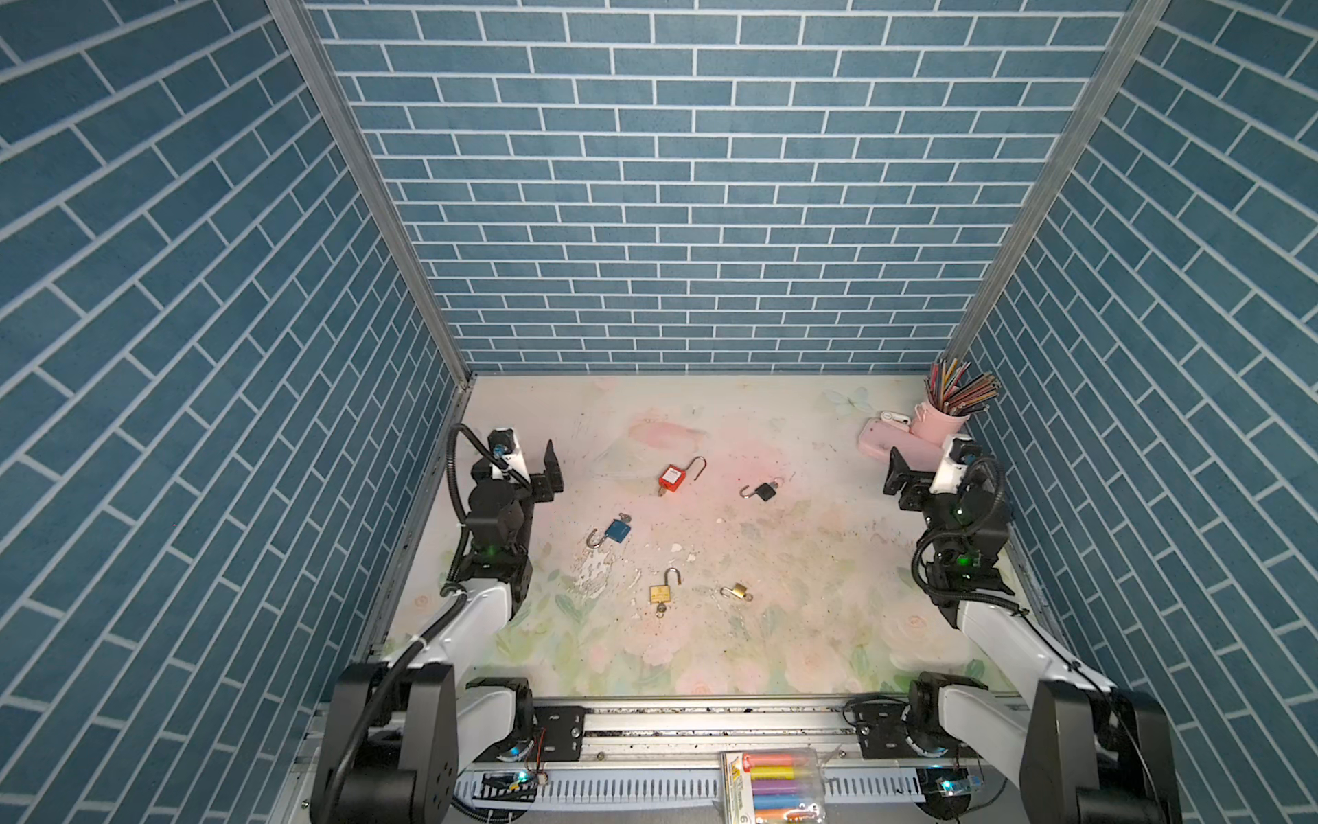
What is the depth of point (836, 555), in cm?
94.3
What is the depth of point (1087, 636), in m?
0.846
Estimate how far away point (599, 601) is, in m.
0.887
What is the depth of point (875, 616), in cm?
87.3
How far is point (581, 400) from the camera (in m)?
1.181
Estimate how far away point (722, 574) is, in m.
0.915
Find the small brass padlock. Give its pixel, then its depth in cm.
(740, 591), 89.2 cm
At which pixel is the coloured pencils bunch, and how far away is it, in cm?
(950, 386), 105.9 cm
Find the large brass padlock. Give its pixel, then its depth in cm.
(658, 594), 88.4 cm
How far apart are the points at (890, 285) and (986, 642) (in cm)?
75.5
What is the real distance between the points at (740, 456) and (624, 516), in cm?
28.0
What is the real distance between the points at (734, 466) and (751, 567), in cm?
22.8
